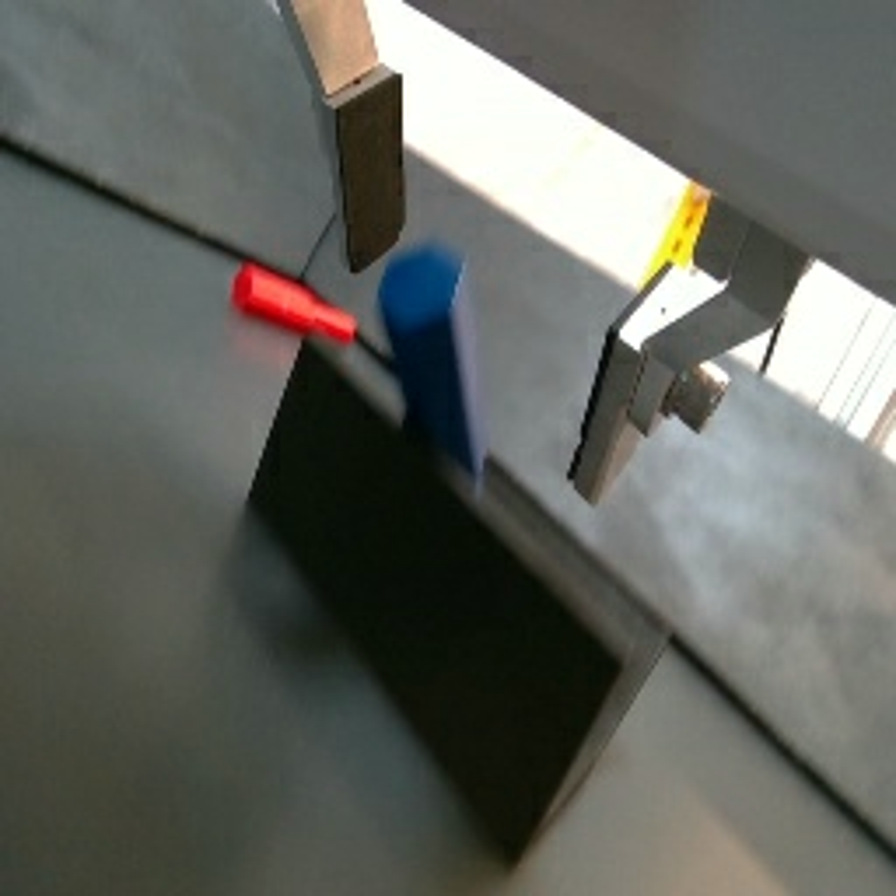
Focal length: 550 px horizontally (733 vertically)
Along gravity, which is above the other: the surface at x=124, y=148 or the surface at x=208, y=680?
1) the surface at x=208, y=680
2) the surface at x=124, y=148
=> 2
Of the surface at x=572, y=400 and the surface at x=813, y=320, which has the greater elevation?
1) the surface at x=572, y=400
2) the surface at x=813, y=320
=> 2
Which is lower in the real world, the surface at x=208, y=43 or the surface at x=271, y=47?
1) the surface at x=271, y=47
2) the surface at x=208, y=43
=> 2
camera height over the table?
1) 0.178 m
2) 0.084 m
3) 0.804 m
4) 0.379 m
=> 2
